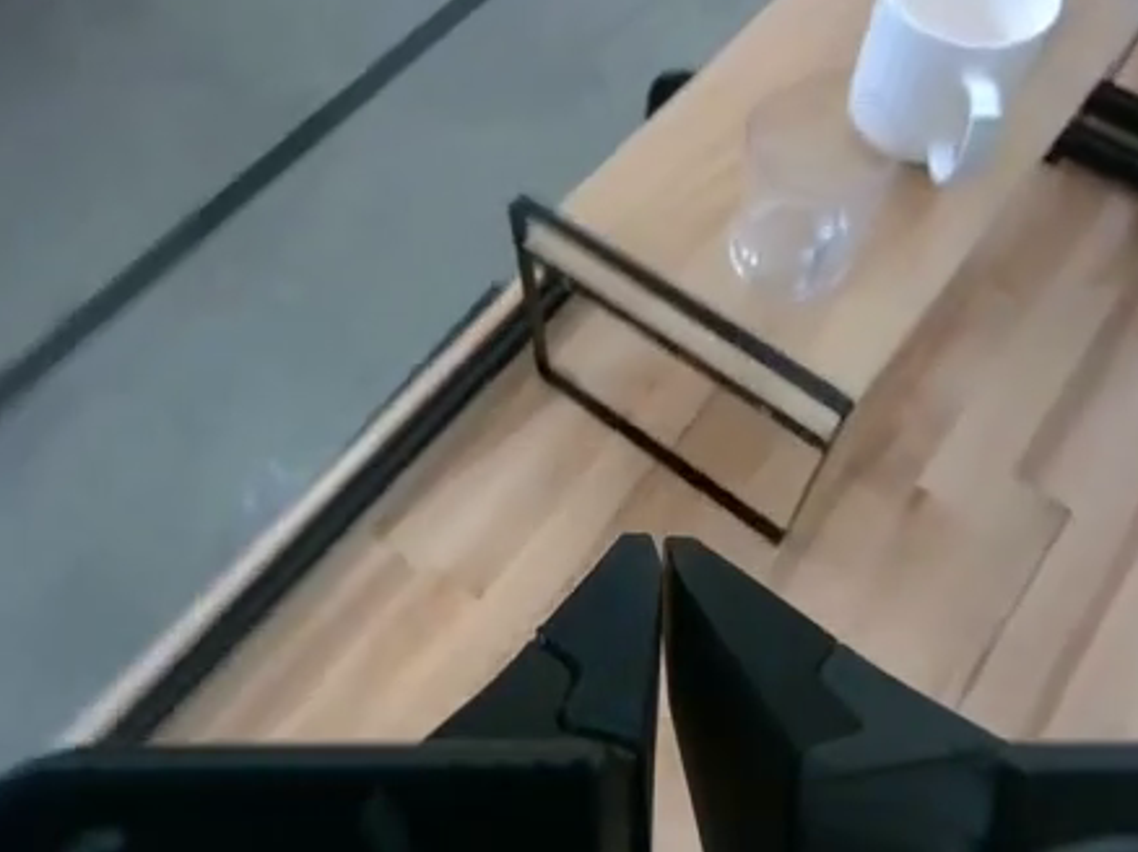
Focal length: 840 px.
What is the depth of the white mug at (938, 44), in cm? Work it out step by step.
Actual size ≈ 7.9 cm
Edge pixels: (873, 12), (1017, 83)
Apparent size = √((1017 − 873)² + (83 − 12)²) = 161 px
Distance = focal length × actual size ÷ apparent size = 840 × 7.9 ÷ 161 = 41.2 cm
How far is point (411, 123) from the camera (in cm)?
189.4
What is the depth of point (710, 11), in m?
2.04
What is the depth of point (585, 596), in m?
0.09
